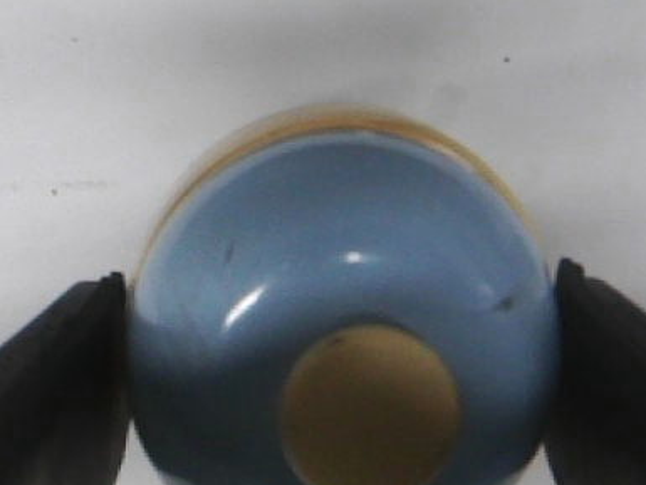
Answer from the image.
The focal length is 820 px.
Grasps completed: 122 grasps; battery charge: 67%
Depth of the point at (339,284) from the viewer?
~3.7 inches
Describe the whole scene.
A glossy blue domed object with a gold-brown round spot and a gold-coloured rim sits between two dark gripper fingers. Behind it is a pale, whitish surface with a few small dark specks. The picture is slightly blurry.
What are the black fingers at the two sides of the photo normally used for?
Gripping and holding objects
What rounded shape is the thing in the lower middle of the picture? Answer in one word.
Dome
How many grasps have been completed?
122 grasps
